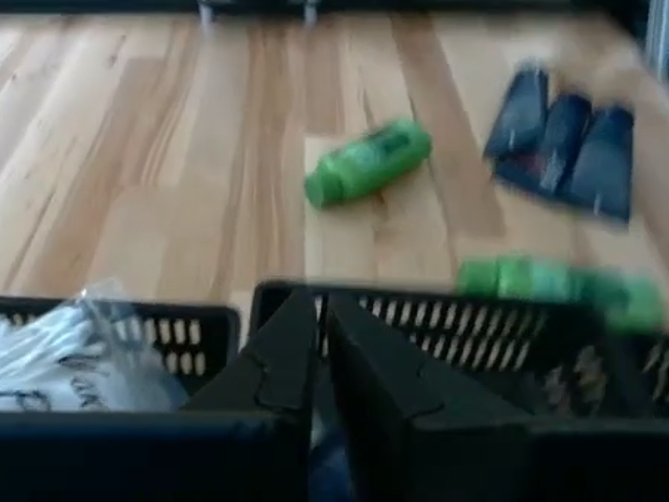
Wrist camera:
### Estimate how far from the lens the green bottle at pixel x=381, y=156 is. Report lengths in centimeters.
around 32.5 centimeters

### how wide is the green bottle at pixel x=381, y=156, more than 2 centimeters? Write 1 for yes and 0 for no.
1

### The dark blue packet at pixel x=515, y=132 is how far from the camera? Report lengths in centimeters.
around 34.6 centimeters

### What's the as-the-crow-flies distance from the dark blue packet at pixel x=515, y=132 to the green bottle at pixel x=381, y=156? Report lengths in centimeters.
around 10.7 centimeters

